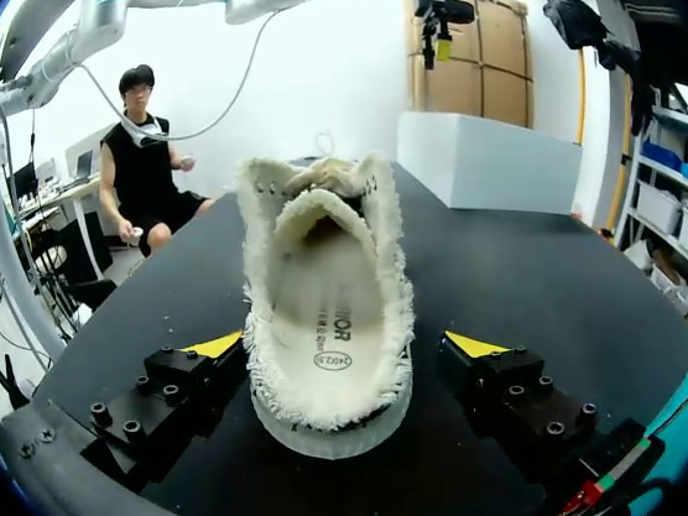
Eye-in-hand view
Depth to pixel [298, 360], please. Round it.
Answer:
Depth: 4 in.
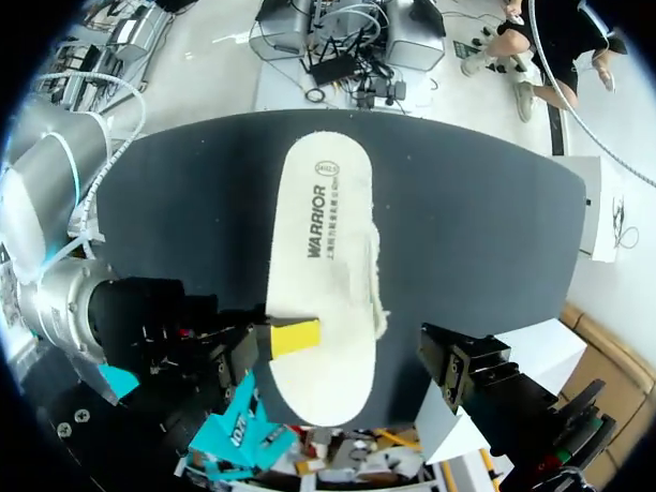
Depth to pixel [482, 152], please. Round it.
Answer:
Depth: 11 in.
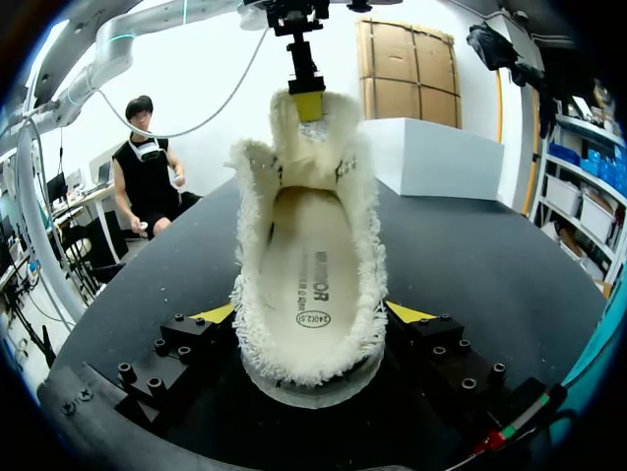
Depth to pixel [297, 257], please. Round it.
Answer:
Depth: 6 in.
